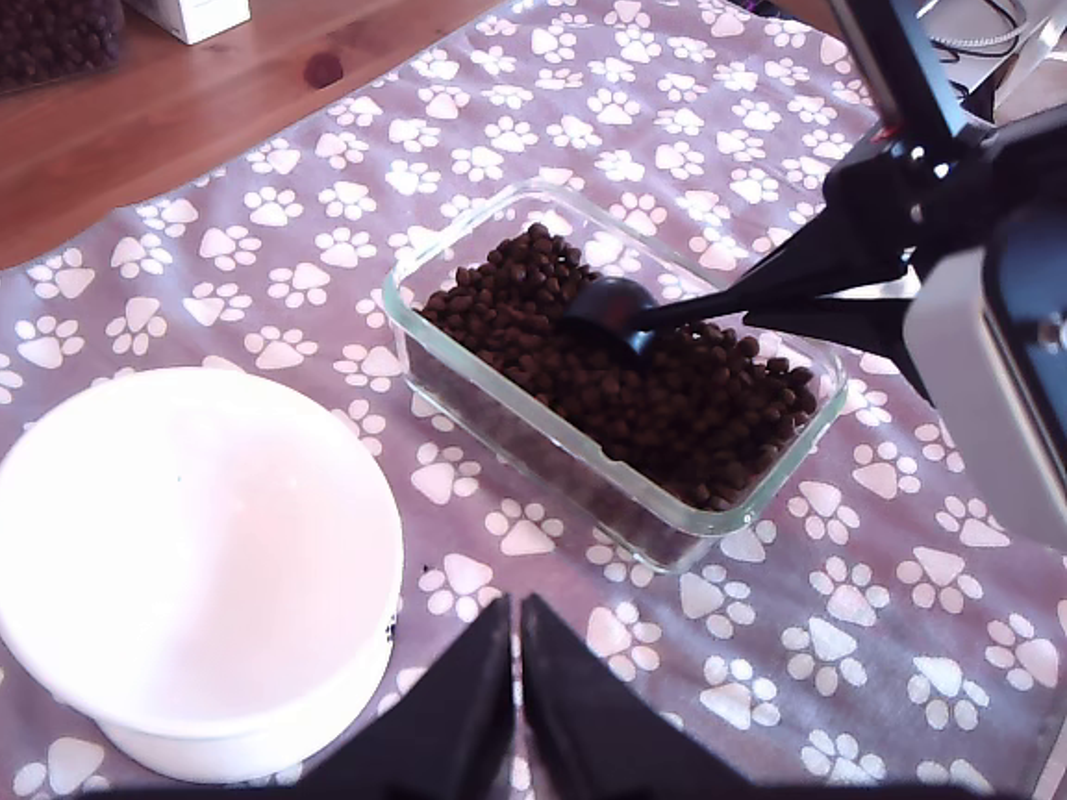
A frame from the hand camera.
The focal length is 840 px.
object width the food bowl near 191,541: 0.150 m
